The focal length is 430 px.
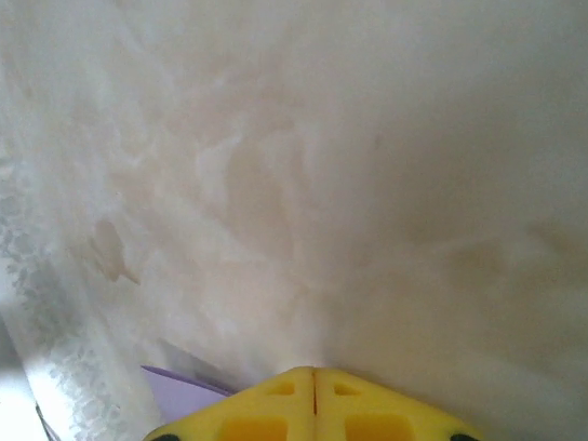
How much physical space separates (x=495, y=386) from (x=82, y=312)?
23.6cm

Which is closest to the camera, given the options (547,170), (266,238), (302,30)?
(547,170)

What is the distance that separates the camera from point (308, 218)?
0.273 ft

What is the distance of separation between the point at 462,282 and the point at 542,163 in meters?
0.02

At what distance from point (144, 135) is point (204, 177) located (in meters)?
0.03

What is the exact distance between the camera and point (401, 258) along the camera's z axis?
70 millimetres

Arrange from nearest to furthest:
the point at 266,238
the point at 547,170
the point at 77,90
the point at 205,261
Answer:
the point at 547,170 < the point at 266,238 < the point at 205,261 < the point at 77,90

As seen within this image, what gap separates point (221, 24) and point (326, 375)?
7.2 cm

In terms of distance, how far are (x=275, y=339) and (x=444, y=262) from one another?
2.18 inches

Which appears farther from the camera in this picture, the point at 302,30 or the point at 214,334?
the point at 214,334

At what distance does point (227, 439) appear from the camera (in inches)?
2.76

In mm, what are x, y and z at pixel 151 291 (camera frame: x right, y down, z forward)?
(-51, 26, 155)

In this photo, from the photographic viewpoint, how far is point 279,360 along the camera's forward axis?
10.7cm

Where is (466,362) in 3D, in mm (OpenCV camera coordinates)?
(28, 23, 67)

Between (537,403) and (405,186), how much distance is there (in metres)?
0.04

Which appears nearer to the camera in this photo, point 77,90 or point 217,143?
point 217,143

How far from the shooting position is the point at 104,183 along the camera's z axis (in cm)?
15.4

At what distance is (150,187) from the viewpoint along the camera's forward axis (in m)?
0.13

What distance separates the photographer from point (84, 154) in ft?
0.52

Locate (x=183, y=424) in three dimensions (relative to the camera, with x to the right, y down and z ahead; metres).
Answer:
(-0.018, 0.032, 0.067)

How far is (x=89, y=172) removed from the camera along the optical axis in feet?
0.53

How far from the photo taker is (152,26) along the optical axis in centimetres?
10.1

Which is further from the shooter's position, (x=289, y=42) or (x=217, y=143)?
(x=217, y=143)
